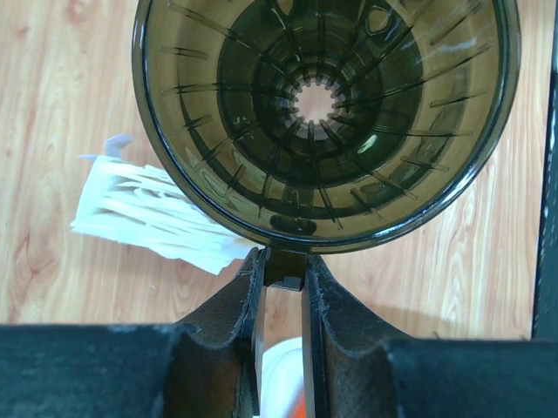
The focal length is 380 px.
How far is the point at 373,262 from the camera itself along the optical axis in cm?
40.4

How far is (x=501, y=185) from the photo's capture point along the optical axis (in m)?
0.398

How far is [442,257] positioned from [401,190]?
307 mm

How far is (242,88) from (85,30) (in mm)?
407

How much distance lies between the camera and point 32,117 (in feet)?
1.481

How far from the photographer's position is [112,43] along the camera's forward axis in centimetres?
45.1

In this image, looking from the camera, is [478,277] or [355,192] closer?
[355,192]

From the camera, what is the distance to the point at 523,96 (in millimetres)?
404

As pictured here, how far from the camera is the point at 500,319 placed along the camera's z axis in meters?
0.387

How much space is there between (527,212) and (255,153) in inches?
14.34

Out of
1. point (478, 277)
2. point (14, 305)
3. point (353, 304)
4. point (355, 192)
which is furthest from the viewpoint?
point (14, 305)

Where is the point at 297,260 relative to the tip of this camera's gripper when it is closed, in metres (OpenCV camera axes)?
(0.004, -0.001, -0.021)

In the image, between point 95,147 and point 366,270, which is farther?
point 95,147

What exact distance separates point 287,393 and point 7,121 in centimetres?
45.0

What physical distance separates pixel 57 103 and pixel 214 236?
299mm

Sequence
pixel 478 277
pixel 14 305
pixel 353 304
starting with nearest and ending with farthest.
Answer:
pixel 353 304 < pixel 478 277 < pixel 14 305

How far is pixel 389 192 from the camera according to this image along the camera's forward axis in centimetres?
13.1

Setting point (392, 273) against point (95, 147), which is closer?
point (392, 273)

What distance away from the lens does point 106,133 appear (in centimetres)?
44.2

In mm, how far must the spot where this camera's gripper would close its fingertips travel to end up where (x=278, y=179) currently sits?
31

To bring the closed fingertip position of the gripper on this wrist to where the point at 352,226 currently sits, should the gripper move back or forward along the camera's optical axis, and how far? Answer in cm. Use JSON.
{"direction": "back", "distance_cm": 3.0}

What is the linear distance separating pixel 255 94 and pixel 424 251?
0.305m

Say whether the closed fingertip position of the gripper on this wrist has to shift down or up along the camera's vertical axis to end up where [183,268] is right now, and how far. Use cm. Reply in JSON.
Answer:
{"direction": "down", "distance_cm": 4.8}

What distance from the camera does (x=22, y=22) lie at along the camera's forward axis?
1.519ft

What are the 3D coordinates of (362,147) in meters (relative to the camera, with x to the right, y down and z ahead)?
(0.036, -0.027, 0.163)

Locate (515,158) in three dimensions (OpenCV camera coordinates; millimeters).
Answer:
(257, -55, 400)

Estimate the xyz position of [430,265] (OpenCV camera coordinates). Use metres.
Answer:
(0.162, 0.060, 0.398)
